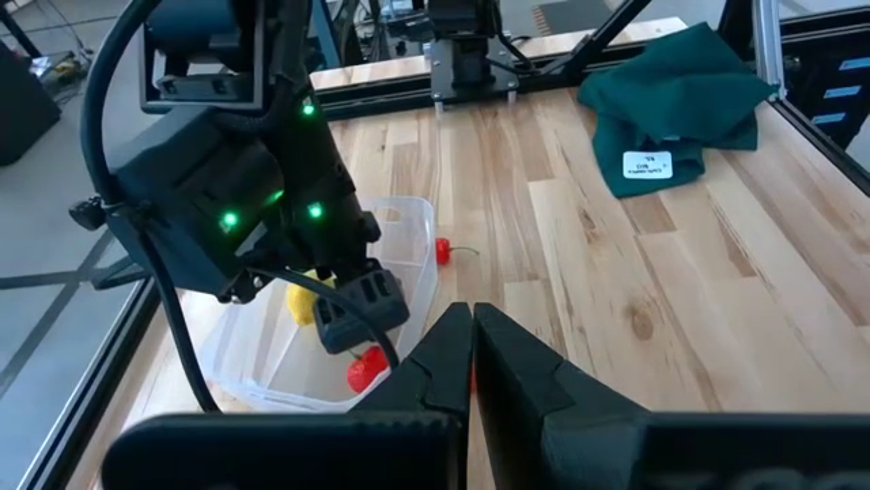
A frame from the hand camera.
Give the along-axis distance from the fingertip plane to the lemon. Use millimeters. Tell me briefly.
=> Roughly 266 mm ahead of the tips.
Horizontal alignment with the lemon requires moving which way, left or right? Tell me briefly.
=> It's left for the lemon.
